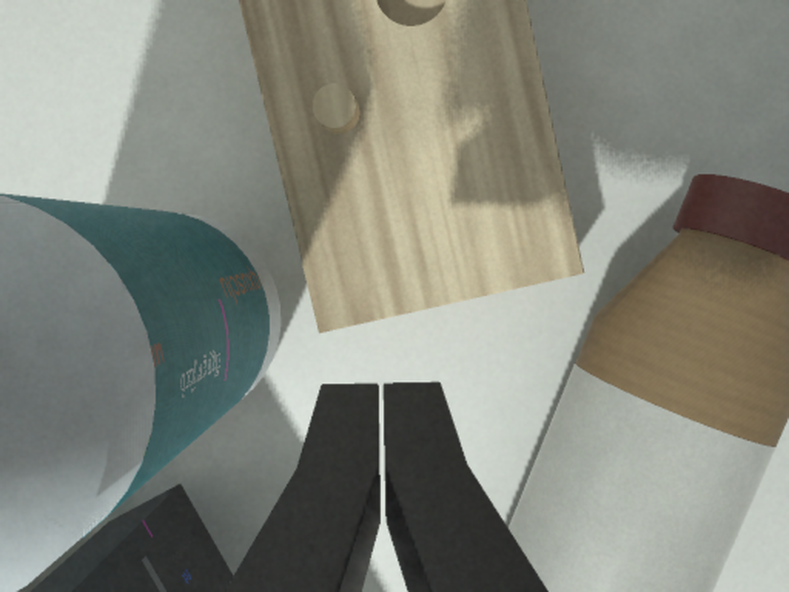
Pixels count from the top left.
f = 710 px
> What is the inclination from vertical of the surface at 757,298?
Approx. 66 degrees
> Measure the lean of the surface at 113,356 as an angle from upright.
Approx. 0 degrees
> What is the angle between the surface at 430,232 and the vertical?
Approx. 90 degrees
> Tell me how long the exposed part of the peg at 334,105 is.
Approx. 0.01 meters
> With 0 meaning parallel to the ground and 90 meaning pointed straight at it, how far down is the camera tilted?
Approx. 85 degrees
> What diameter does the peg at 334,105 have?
Approx. 0.01 meters
